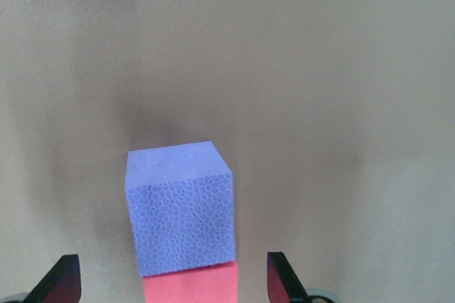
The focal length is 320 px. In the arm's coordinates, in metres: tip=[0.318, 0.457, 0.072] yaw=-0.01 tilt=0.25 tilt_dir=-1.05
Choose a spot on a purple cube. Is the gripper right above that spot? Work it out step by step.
Purple cube: at (181, 207)
Where the gripper would land: (172, 245)
Gap right in the image ≈ 0.006 m
Gap up in the image ≈ 0.023 m
Image right, in the arm's axes = (cos(yaw), sin(yaw)) = (cos(-0.01), sin(-0.01)) = (1.000, -0.010)
Image up, in the arm's axes = (-sin(yaw), cos(yaw)) = (0.010, 1.000)
Move = gap right · image right + gap up · image up = 0.006 · (1.000, -0.010) + 0.023 · (0.010, 1.000) = (0.006, 0.023) m
New position = tip + move = (0.318, 0.457) + (0.006, 0.023) = (0.324, 0.480) m
Distance to move = √(0.006² + 0.023²) = 0.024 m
Lined up (within 0.02 m)? 0.024 ≥ 0.02, so no
